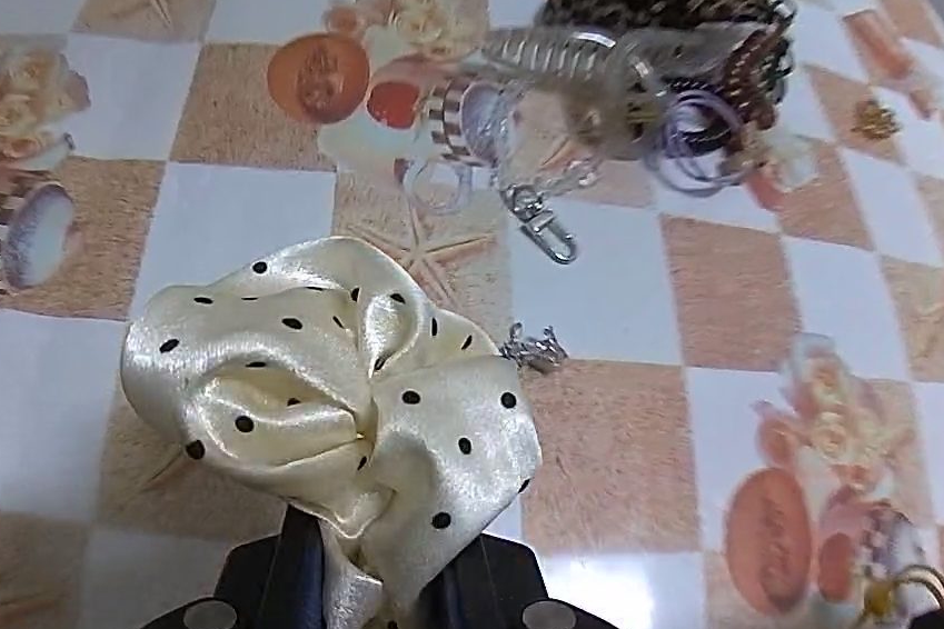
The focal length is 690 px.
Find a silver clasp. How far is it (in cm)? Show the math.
Pixel: (526, 206)
Endpoints: (512, 185), (569, 263)
Size in the image = √((569 - 512)² + (263 - 185)²) = 97 px
Actual size ≈ 3.6 cm
Depth = focal length · actual size / size in the image = 690 · 3.6 / 97 = 25.6 cm
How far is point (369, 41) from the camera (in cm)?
28.3
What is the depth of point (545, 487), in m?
0.20
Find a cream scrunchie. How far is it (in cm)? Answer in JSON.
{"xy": [316, 376], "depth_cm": 9.8}
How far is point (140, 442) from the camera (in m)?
0.20
